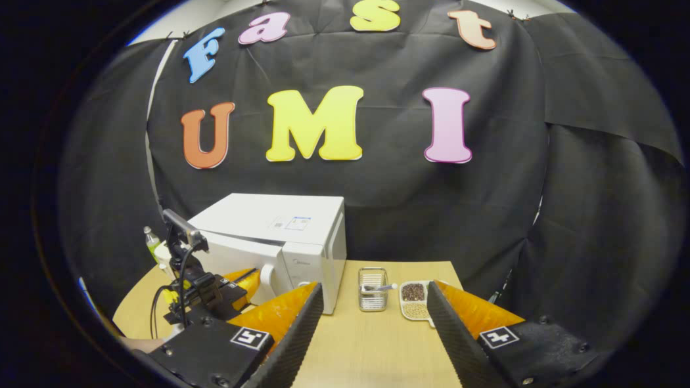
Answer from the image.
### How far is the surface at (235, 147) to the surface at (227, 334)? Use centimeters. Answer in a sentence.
The surface at (227, 334) lies at a distance from the surface at (235, 147) of about 83.5 centimetres.

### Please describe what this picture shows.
A wide-angle view shows a gripper's two jaws reaching towards a table with a white microwave and small containers, in front of a black curtain bearing colourful letters.

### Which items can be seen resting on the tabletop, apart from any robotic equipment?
There are a white microwave, a small wire basket, and a white divided container holding dark and light contents.

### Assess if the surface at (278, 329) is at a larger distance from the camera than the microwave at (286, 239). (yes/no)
No

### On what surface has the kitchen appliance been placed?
A light wooden table.

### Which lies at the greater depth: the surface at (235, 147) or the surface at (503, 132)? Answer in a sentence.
Of the surface at (235, 147) and the surface at (503, 132), the more distant from the viewpoint is the surface at (235, 147).

